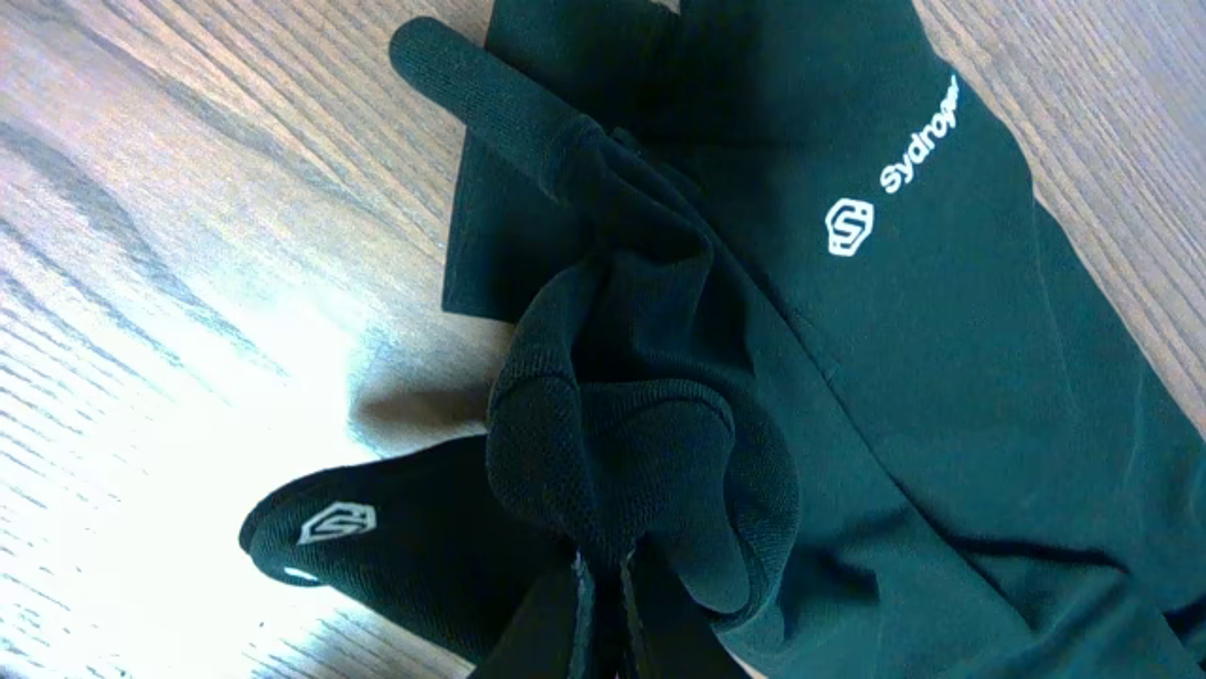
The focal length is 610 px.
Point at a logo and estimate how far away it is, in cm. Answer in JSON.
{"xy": [852, 225], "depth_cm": 26.7}
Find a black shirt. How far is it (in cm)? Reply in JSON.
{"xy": [943, 378], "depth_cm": 29.0}
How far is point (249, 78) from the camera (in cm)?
21.7
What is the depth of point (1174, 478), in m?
0.340
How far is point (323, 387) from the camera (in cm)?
22.7
